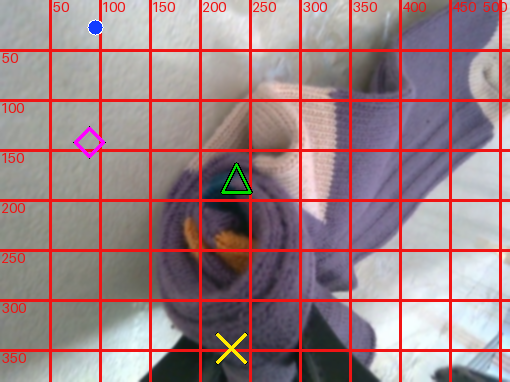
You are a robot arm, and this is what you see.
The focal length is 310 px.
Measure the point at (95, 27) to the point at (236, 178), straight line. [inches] ~1.7 in
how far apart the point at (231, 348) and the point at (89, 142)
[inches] Roughly 2.1 in.
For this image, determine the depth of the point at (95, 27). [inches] The depth is 2.5 in.
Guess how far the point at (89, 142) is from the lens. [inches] 2.7 in.
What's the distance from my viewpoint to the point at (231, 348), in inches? Around 2.5 in.
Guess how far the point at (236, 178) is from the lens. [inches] 3.1 in, roughly.
